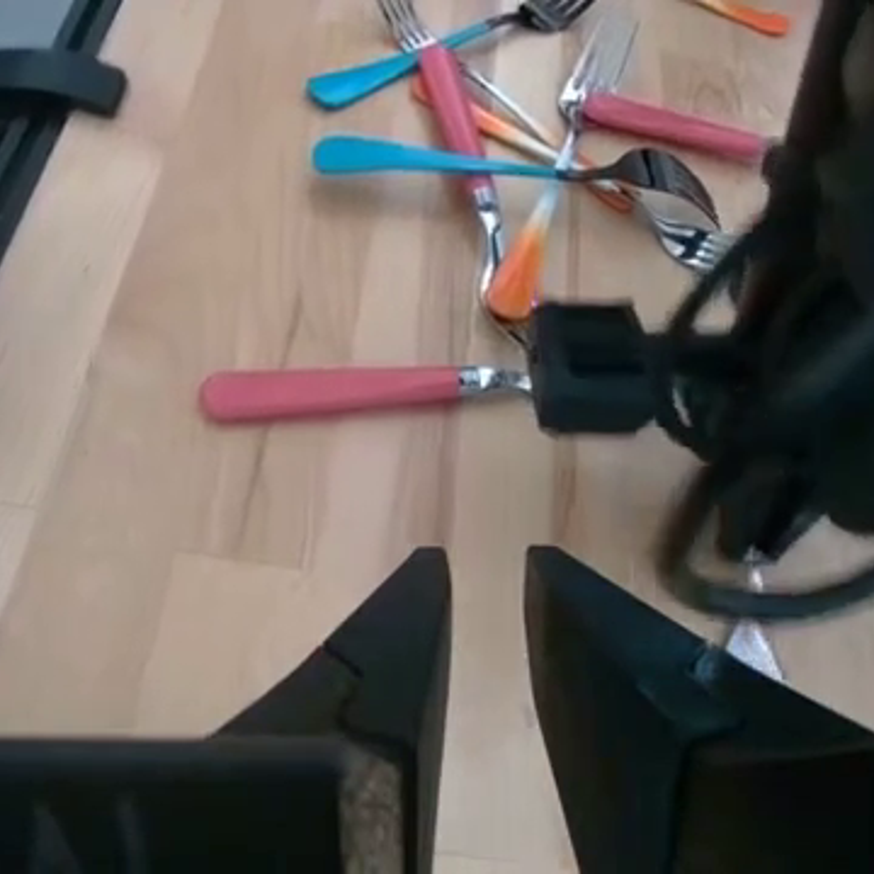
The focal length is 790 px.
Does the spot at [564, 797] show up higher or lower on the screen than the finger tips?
lower
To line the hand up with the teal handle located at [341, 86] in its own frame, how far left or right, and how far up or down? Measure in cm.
left 4.3 cm and up 8.0 cm
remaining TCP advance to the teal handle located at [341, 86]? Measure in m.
about 0.301 m
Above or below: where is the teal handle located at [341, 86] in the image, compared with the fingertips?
above
